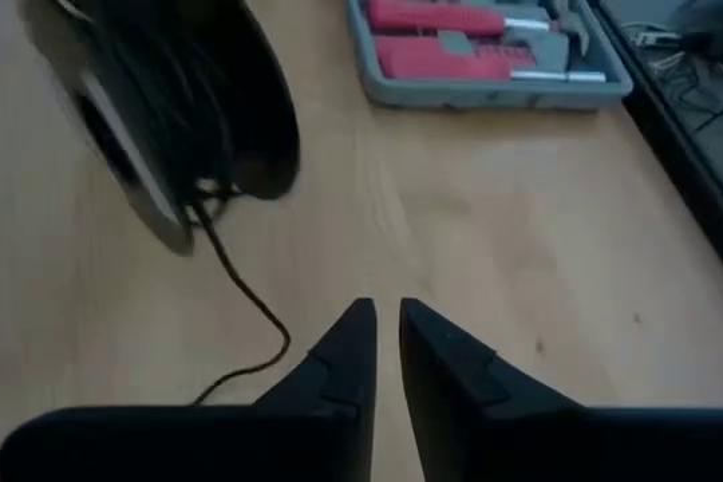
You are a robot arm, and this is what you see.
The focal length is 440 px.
Would the tool tray seen at column 421, row 94 remain out of reach after the fingertips travel 0.1 meters straight toward it? yes
What direction should the gripper shift laterally to get farther from the tool case seen at column 471, row 59? left
Picture the gripper moving 0.1 meters forward the way it points: would its fingertips end up past the tool case seen at column 471, row 59? no
